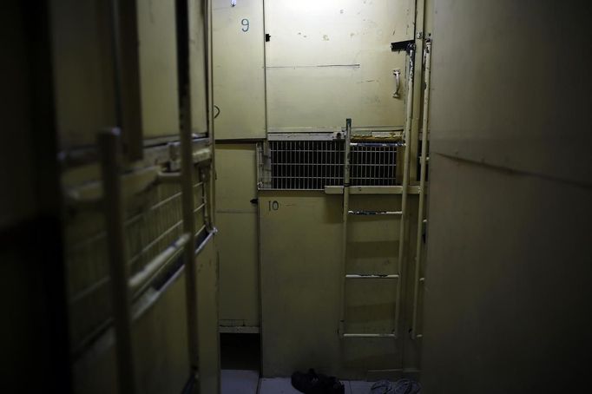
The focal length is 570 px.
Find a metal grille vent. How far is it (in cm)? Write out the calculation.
Location: (328, 164)
Edge pixels: (264, 166), (396, 162)
Span in the image = √((396 − 264)² + (166 − 162)²) = 132 px
True span ≈ 74.1 cm
Depth = focal length × true span ÷ span in the image = 570 × 74.1 ÷ 132 = 320.0 cm
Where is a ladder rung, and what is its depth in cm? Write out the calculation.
Location: (375, 213)
Edge pixels: (347, 212), (402, 213)
Span in the image = √((402 − 347)² + (213 − 212)²) = 55 px
True span ≈ 30.5 cm
Depth = focal length × true span ÷ span in the image = 570 × 30.5 ÷ 55 = 316.1 cm
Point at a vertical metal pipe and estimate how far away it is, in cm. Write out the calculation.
Location: (422, 189)
Edge pixels: (414, 338), (430, 43)
Span in the image = √((430 − 414)² + (338 − 43)²) = 295 px
True span ≈ 157.0 cm
Depth = focal length × true span ÷ span in the image = 570 × 157.0 ÷ 295 = 303.4 cm
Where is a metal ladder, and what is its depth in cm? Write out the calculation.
Location: (367, 212)
Edge pixels: (359, 337), (411, 45)
Span in the image = √((411 − 359)² + (337 − 45)²) = 297 px
True span ≈ 166.5 cm
Depth = focal length × true span ÷ span in the image = 570 × 166.5 ÷ 297 = 319.5 cm
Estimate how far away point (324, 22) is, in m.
3.092
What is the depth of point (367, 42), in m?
3.094
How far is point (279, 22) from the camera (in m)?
3.094
